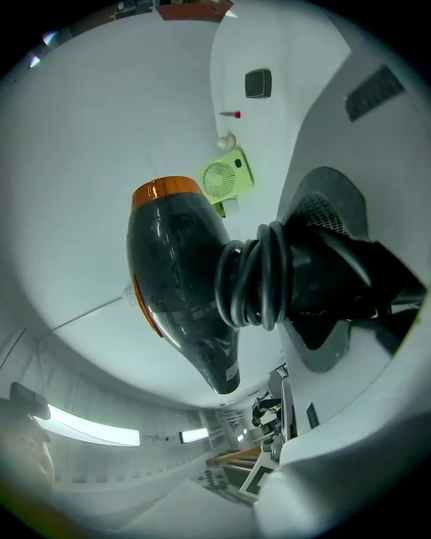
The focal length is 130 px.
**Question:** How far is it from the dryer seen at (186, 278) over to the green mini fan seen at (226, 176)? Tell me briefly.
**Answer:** It comes to 39.6 cm.

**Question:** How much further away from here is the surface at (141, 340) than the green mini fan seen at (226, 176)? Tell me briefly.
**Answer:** by 35.0 cm

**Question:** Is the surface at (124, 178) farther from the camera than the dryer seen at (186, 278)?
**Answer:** yes

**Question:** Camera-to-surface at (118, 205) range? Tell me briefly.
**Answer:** It's roughly 39.1 cm from the lens.

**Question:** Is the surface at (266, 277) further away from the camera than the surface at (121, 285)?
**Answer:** no

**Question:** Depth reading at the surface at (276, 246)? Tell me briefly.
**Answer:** Roughly 7.5 cm.

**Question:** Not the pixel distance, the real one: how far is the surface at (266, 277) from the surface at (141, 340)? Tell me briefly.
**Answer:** About 90.2 cm apart.

